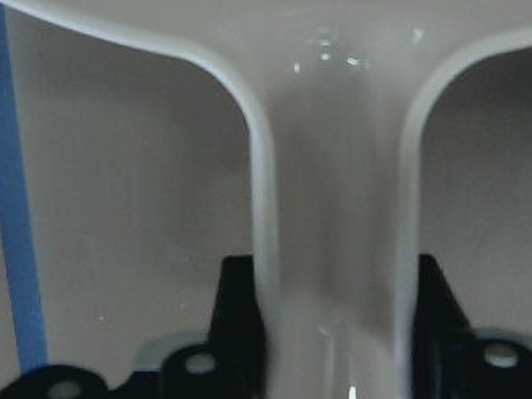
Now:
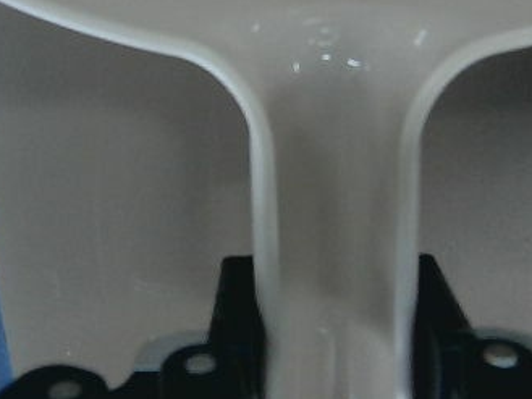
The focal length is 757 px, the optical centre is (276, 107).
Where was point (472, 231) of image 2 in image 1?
[501, 208]
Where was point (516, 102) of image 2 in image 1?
out of view
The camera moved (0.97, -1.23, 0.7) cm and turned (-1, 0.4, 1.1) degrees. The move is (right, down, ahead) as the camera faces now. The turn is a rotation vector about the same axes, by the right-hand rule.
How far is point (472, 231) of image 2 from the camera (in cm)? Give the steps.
Match in image 1: (501, 208)
Lens distortion: small
Corrected for the turn = (501, 208) rotated by (1, -0.4, -1.1) degrees = (497, 190)
Shift in y = 190 - 231 = -41 px
Pixels from centre = 190 - 107 = 83 px
Depth = (focal length * move down - pixels from centre * move ahead) / shift = (757 * (-1.23) - 83 * 0.7) / (-41) = (-931.11 - 58.1) / (-41) = -989.21 / (-41) = 24.1 cm
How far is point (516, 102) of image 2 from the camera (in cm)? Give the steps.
Match in image 1: out of view, so can't triangulate
Estimated depth ≈ 22.3 cm
